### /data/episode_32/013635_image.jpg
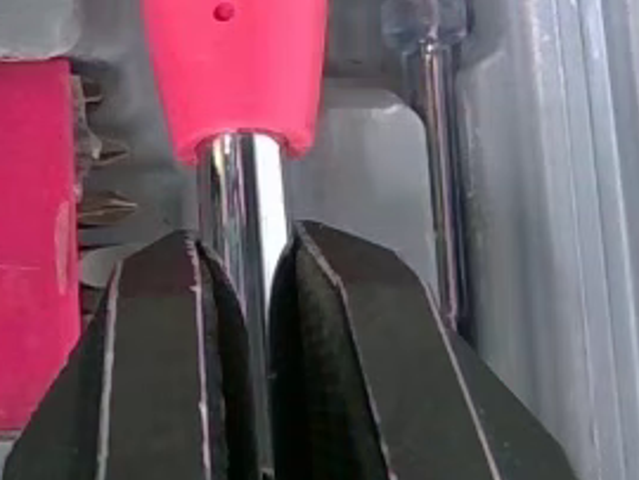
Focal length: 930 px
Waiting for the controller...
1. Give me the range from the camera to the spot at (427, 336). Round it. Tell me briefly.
0.07m.
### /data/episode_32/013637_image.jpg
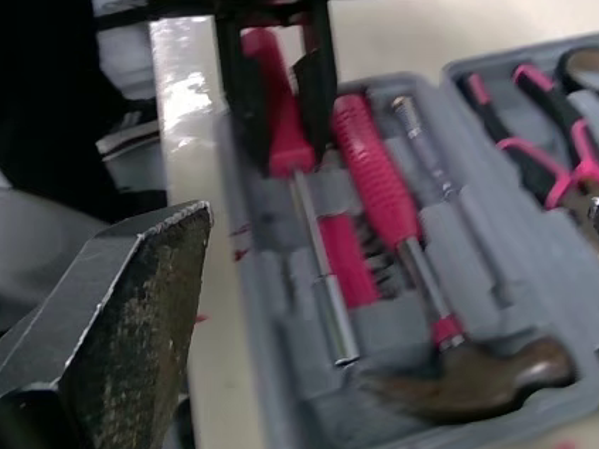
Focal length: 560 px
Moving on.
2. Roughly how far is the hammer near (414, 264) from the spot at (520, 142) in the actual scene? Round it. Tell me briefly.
My estimate is 0.09m.
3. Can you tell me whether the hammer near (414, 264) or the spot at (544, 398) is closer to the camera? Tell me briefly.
The spot at (544, 398), I think.
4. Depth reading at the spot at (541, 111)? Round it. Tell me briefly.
That's 0.28m.
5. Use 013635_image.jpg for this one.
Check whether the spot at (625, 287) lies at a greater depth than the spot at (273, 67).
yes
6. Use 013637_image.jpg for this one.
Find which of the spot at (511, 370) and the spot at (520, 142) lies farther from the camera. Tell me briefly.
The spot at (520, 142) is more distant.
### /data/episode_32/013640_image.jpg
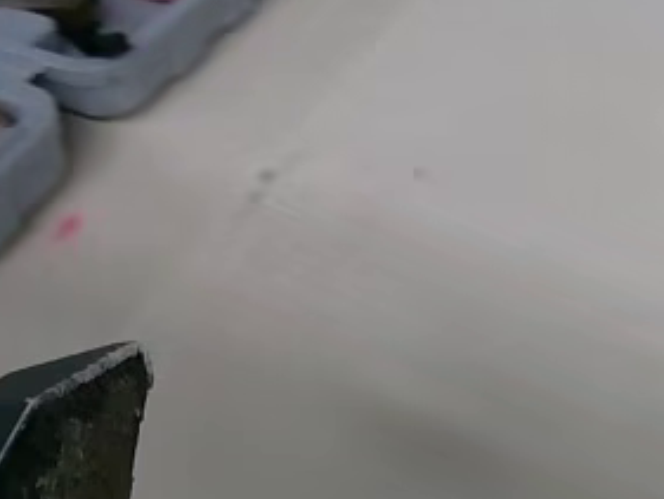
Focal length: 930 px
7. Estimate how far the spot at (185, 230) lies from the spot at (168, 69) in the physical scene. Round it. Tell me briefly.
Around 0.05m.
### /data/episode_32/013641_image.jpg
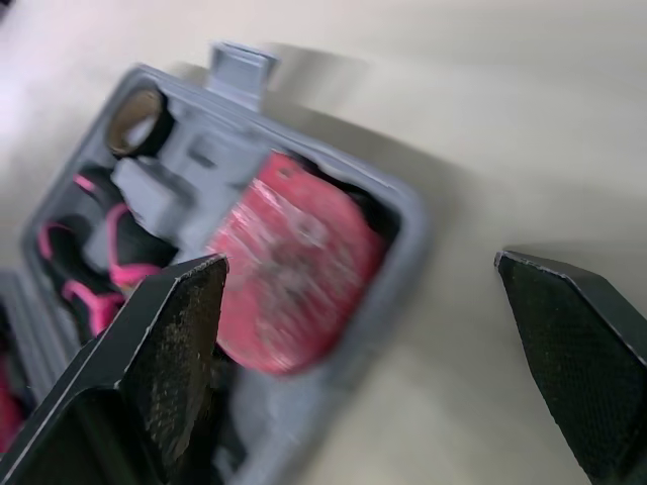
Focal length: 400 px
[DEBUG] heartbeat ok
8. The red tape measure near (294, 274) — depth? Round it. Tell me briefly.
0.11m from the camera.
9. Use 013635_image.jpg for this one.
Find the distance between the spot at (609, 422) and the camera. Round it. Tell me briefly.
The depth is 0.12m.
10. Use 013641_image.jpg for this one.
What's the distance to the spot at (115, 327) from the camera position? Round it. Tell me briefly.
Its depth is about 0.06m.
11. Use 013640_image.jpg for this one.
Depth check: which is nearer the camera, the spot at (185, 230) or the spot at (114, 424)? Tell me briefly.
The spot at (114, 424), by the look of it.
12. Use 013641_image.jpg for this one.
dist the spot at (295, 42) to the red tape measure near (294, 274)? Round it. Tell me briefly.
Around 0.10m.
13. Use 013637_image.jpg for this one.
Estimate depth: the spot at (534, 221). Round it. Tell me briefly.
Maybe 0.23m.
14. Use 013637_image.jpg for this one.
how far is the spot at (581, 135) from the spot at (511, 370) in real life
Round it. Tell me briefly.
I'd say 0.13m.
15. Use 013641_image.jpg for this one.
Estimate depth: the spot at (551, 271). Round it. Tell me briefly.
The spot at (551, 271) sits about 0.08m away.
